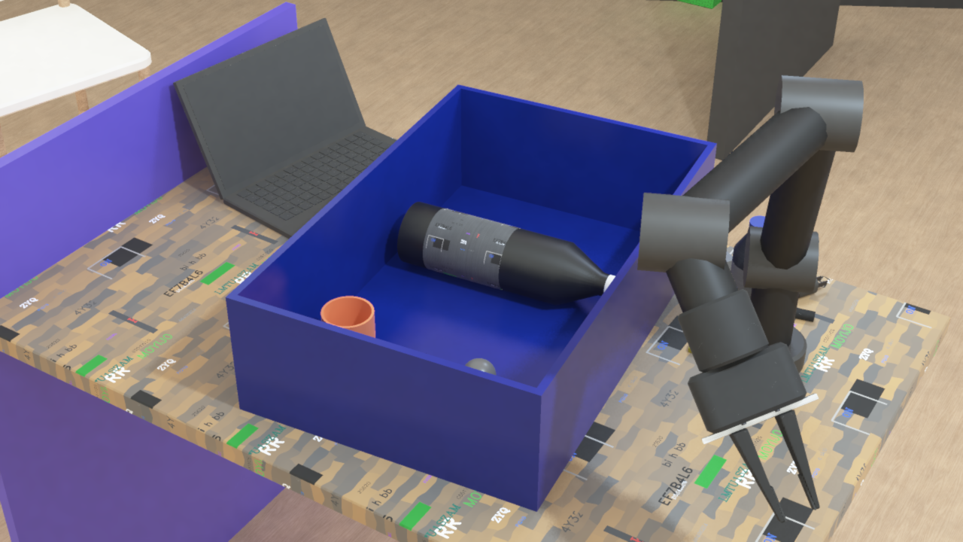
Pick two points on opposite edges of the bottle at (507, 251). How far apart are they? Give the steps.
Real size ≈ 8.6 cm
Opposite edges: (497, 288), (514, 227)
Apparent size = sqrt((514 - 497)^2 + (288 - 227)^2) = 63 px
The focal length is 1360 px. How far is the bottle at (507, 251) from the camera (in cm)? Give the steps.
Distance = focal length * real size / apparent size = 1360 * 8.6 / 63 = 185.7 cm
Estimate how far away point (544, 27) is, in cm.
441.8
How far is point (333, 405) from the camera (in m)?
1.584
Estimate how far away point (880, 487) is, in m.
2.671
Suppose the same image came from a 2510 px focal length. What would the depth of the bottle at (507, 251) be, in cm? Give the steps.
Distance = focal length * real size / apparent size = 2510 * 8.6 / 63 = 342.6 cm
